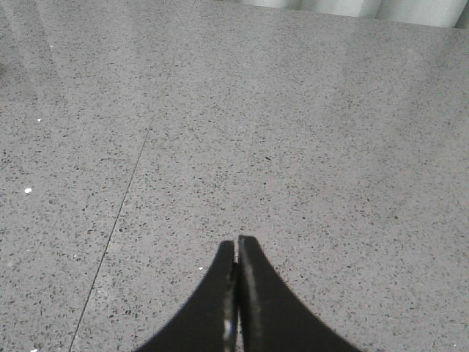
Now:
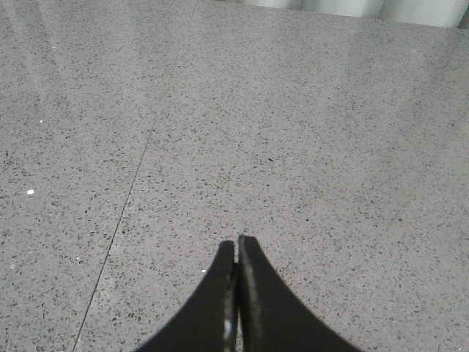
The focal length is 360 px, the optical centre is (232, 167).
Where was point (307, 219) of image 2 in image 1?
[303, 217]
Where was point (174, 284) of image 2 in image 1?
[171, 282]
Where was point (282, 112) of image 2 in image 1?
[279, 111]
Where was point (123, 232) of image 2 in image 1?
[120, 230]
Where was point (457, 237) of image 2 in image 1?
[453, 234]
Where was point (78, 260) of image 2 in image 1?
[76, 258]
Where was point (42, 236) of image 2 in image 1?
[40, 234]
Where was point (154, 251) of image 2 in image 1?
[152, 248]
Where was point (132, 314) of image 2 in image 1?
[129, 311]
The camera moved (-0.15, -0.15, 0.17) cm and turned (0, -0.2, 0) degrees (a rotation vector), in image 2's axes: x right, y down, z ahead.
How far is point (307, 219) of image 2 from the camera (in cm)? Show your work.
Match in image 1: (303, 217)
Lens distortion: small
With the camera's turn undone = (303, 217) rotated by (0, 0.2, 0) degrees = (304, 217)
Parallax in x = 304 − 307 = -3 px, too small to triangulate
Depth ≈ 30.9 cm
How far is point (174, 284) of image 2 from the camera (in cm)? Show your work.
Match in image 1: (171, 282)
Lens distortion: small
With the camera's turn undone = (171, 282) rotated by (0, 0.2, 0) degrees = (172, 282)
Parallax in x = 172 − 174 = -2 px, too small to triangulate
Depth ≈ 26.0 cm
